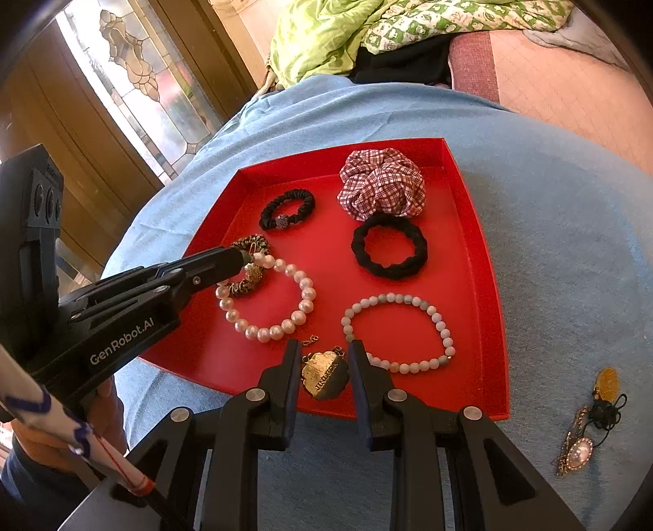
please estimate depth for the surface at <161, 285>
Round it.

About 10 centimetres

Could you check which is nearer to the camera, the surface at <474, 260> or the surface at <280, 431>?

The surface at <280, 431>

Which object lies further away from the lens, the surface at <231, 422> or the surface at <243, 315>?

The surface at <243, 315>

Which is closer to where the photo was taken from, the surface at <361, 445> or the surface at <317, 123>?

The surface at <361, 445>

Judging from the image, how far is the surface at <361, 445> from the surface at <243, 315>? Round it.

About 13 centimetres

What's the 3D distance the surface at <317, 123> to the surface at <474, 260>? Round it.

About 35 centimetres

What's the straight distance from the surface at <280, 431> over to the surface at <161, 285>? Round it.

About 8 centimetres

